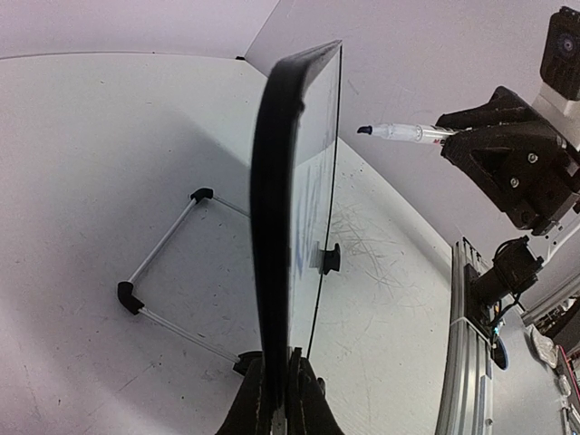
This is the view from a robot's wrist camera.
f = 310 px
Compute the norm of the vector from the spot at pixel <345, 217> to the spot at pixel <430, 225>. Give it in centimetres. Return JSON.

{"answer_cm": 36.0}

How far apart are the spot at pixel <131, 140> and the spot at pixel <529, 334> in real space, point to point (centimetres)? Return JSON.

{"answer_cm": 95.7}

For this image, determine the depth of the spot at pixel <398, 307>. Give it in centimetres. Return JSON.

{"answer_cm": 37.4}

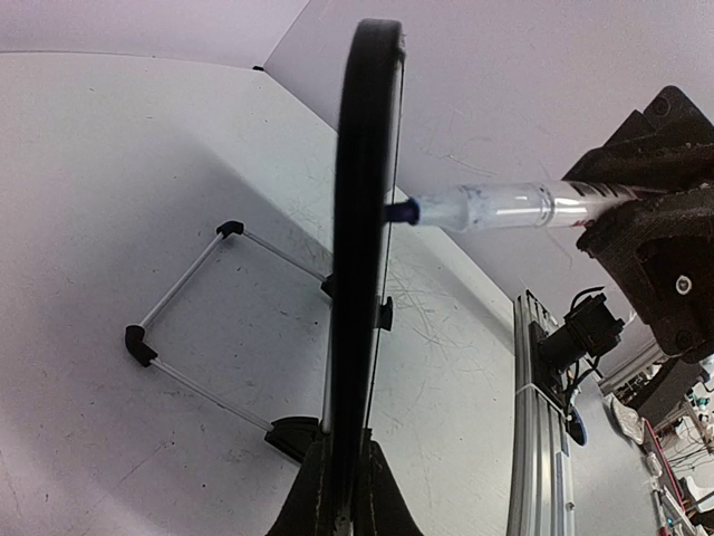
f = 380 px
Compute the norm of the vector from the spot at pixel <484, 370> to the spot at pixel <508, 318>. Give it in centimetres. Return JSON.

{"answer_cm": 21.0}

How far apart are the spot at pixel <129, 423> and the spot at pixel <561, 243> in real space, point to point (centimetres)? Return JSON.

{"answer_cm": 74.0}

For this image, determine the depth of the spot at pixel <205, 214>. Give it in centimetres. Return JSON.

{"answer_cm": 31.7}

